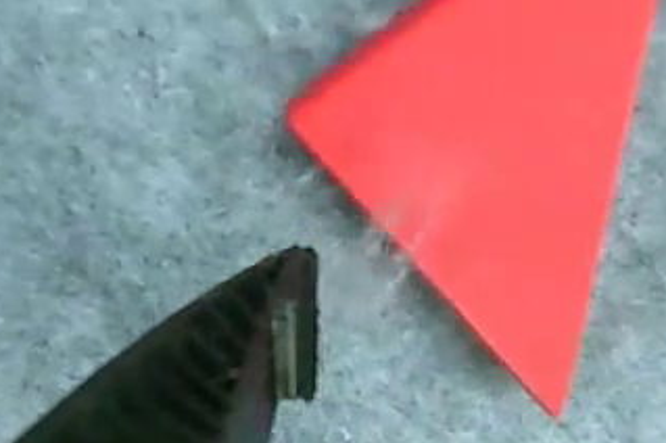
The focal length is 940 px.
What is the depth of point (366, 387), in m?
0.16
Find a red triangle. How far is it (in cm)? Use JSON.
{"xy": [472, 124], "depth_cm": 13.4}
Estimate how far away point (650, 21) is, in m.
0.13
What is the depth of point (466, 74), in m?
0.13
